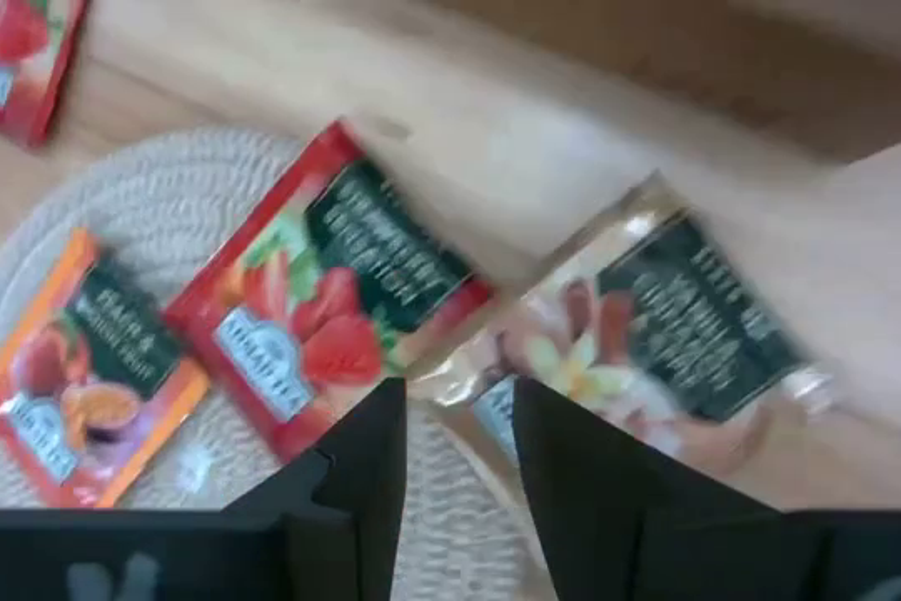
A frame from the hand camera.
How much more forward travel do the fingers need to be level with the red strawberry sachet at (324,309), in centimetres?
3.3
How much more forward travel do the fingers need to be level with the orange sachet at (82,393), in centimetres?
4.8
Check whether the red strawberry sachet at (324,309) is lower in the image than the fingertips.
No.
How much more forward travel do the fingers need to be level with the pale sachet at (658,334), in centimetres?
2.0
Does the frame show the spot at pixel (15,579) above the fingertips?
No.
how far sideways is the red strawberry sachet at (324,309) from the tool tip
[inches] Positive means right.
-1.3
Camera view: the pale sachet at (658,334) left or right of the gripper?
right
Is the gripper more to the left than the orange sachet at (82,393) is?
No.
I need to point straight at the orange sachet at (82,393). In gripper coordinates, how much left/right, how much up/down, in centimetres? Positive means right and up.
(-11.0, -2.8)
